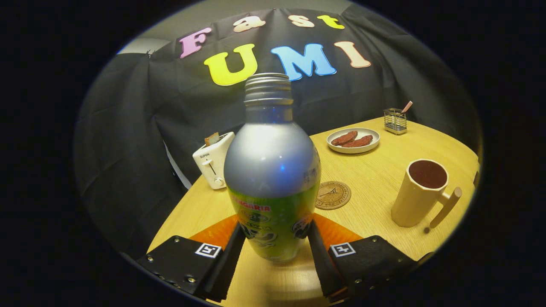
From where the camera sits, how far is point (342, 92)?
25.77 inches

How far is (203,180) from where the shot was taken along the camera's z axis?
557mm

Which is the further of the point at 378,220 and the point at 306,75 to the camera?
the point at 306,75

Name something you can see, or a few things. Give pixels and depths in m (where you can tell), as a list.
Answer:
- white toaster (213, 160): 0.392 m
- white plate (354, 150): 0.381 m
- wire holder (394, 121)
- cream cup (416, 200)
- wooden table (375, 179): 0.268 m
- round brown coaster (333, 195): 0.276 m

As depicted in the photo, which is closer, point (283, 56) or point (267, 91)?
point (267, 91)

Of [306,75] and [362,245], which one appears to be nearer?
[362,245]

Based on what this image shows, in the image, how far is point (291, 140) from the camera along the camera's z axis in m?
0.079

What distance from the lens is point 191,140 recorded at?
2.337 ft

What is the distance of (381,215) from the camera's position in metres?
0.180

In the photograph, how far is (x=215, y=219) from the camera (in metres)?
0.312

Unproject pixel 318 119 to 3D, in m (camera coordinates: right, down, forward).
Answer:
(0.225, -0.249, 0.714)

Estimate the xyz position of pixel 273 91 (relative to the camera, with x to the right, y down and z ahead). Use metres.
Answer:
(-0.002, -0.045, 0.073)

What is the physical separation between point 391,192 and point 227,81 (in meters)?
0.850

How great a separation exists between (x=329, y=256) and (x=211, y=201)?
42.0cm

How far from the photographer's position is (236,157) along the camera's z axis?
0.078 meters

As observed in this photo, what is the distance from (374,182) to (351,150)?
0.156 metres

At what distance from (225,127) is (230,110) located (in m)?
0.109

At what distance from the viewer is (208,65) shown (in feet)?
1.794
